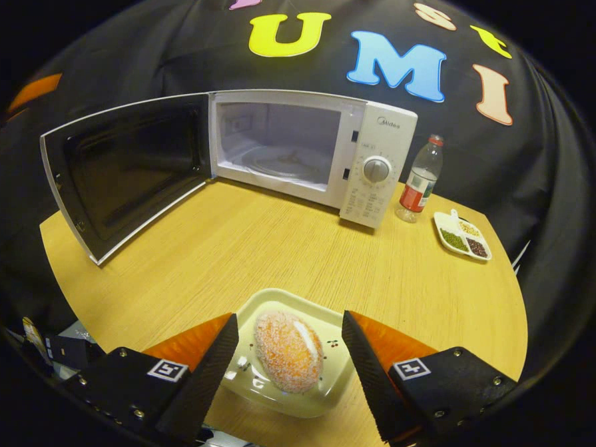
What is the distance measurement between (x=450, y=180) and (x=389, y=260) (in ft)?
1.668

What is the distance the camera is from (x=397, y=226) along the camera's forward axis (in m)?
0.420

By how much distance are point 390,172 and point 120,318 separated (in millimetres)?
466

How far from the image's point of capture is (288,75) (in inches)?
22.98

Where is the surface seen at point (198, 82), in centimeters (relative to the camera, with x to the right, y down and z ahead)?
(-40.4, -67.2, 62.5)

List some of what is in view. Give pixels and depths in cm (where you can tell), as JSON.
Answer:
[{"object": "open door", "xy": [128, 170]}, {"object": "plastic bottle", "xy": [421, 180], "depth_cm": 39.6}, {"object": "pale plate", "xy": [321, 400]}, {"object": "sugared orange bun", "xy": [288, 350]}, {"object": "small divided dish", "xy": [461, 236], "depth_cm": 39.6}]

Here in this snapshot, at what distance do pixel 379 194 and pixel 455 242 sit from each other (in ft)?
0.781

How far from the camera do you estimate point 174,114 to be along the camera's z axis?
11.59 inches

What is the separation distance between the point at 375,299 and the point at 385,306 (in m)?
0.019

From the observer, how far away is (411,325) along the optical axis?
0.748 feet

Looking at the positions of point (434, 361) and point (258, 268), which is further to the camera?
point (258, 268)

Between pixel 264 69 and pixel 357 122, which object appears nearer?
pixel 357 122

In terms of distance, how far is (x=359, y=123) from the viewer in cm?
29.4

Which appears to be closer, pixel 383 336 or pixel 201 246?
pixel 383 336

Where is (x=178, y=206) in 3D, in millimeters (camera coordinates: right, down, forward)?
(-241, -41, 379)

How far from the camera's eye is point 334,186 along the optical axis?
384 mm

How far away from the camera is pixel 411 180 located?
41.4cm

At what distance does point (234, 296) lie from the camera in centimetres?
24.6
